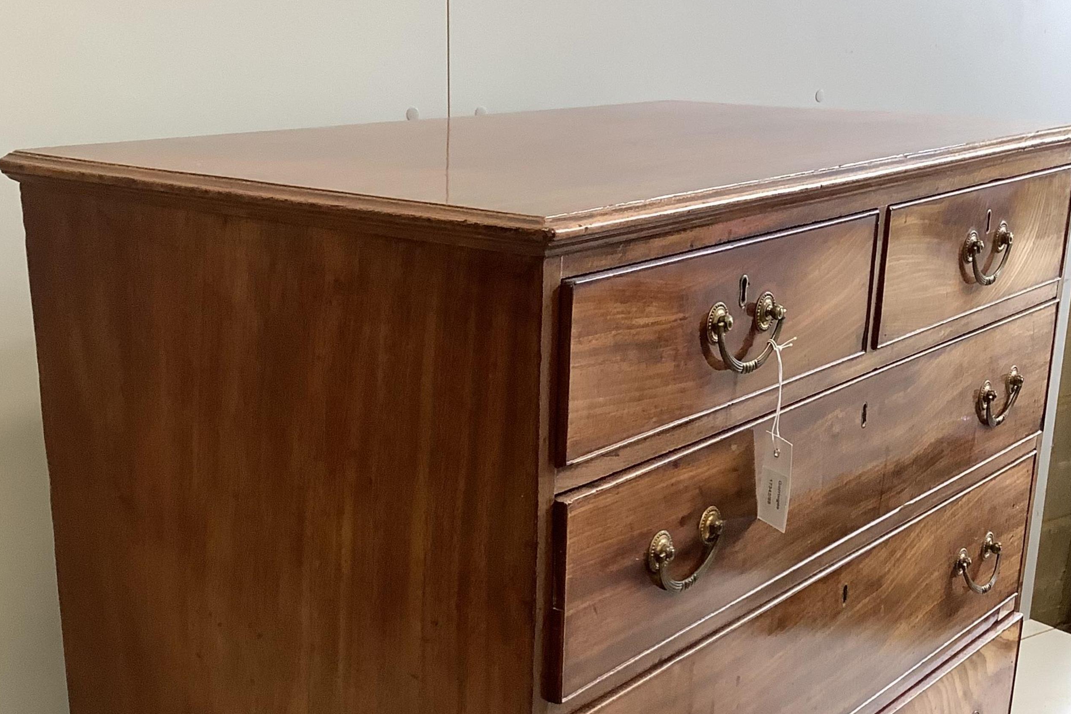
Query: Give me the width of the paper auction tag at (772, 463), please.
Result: 0.03 m
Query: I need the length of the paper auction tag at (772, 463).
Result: 0.15 m
